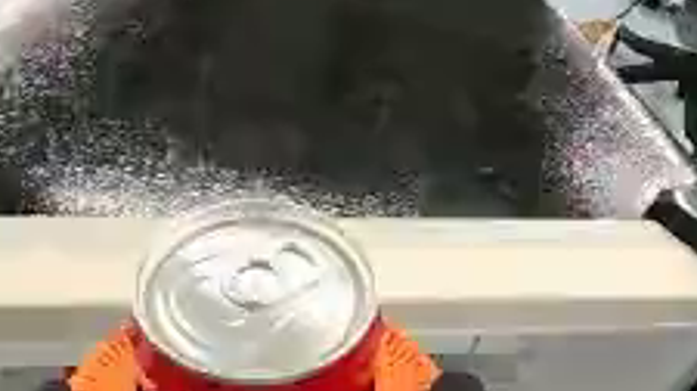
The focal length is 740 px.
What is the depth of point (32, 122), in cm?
37.0
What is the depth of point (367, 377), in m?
0.17
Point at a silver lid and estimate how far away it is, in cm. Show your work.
Position in the image: (252, 287)
Edges: (137, 293), (373, 293)
Span in the image = 373 - 137 = 236 px
Real span ~ 5.4 cm
Depth = focal length * real span / span in the image = 740 * 5.4 / 236 = 16.9 cm
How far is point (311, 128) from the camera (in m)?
0.39
